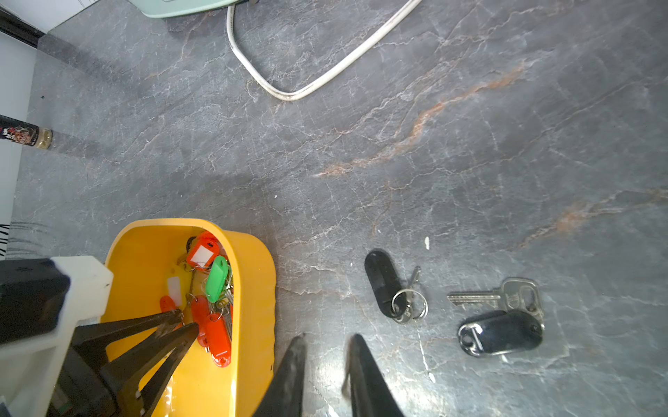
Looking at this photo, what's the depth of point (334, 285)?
0.203 m from the camera.
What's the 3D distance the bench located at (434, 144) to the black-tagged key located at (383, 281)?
They're about 0.109 m apart.
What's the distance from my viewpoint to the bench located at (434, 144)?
Estimated at 0.185 m.
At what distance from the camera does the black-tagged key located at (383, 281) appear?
Depth: 0.184 m.
